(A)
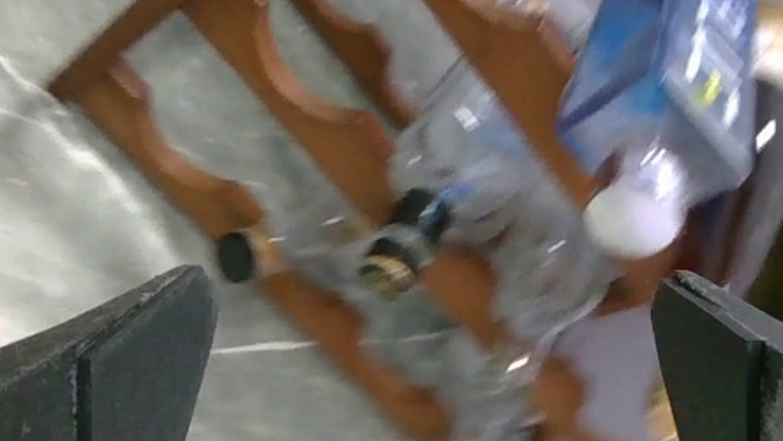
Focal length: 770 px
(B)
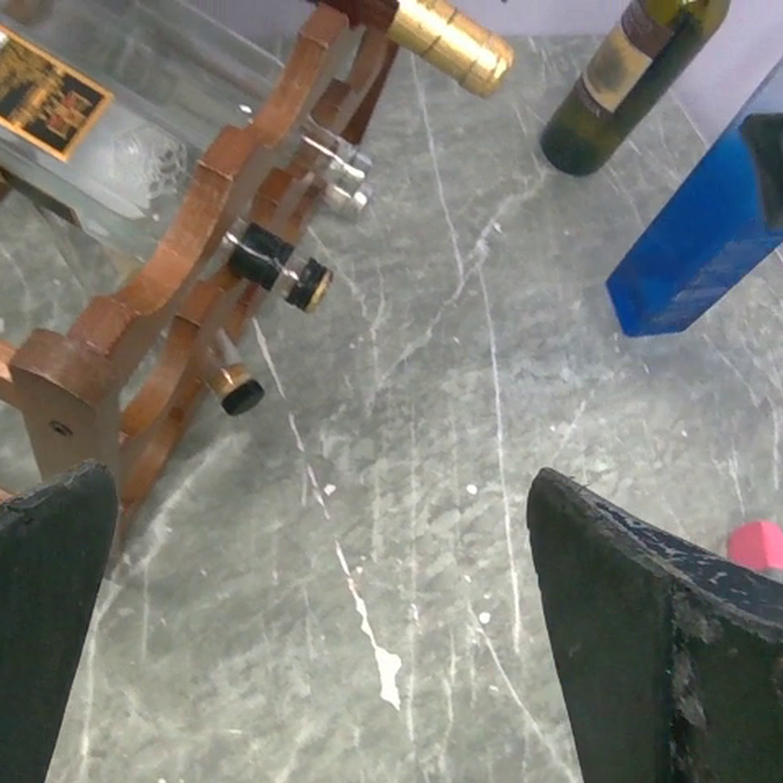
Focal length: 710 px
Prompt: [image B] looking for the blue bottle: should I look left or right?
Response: right

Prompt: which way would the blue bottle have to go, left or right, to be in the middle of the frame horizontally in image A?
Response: left

